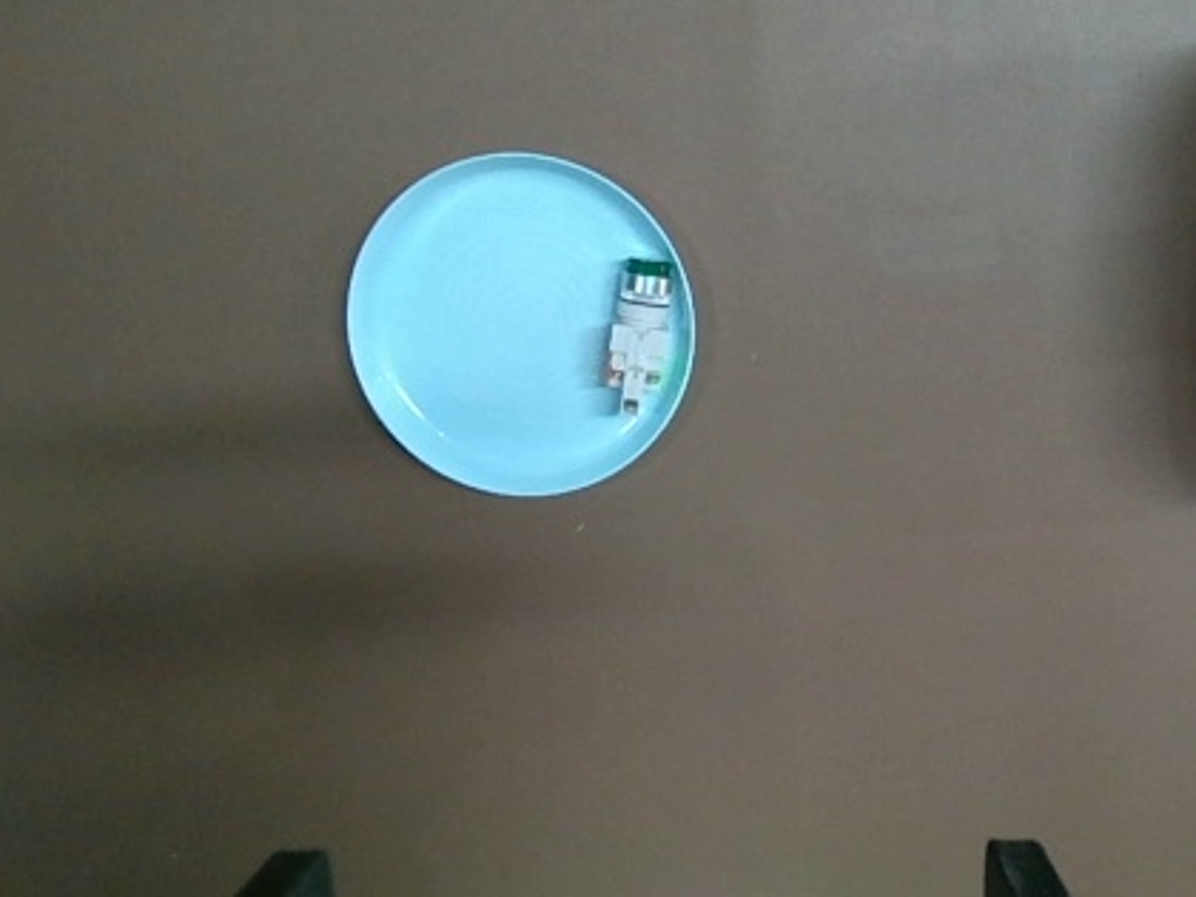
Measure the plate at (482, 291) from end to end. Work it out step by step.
Actual size ≈ 18.4 cm
Opposite edges: (348, 324), (693, 324)
Apparent size = 693 - 348 = 345 px
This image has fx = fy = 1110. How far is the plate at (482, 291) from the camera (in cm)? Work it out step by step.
Distance = focal length × actual size / apparent size = 1110 × 18.4 / 345 = 59.2 cm
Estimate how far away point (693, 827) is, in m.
0.690
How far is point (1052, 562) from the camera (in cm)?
65.2
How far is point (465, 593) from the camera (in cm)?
64.3
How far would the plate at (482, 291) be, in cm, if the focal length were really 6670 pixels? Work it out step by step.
Distance = focal length × actual size / apparent size = 6670 × 18.4 / 345 = 355.7 cm
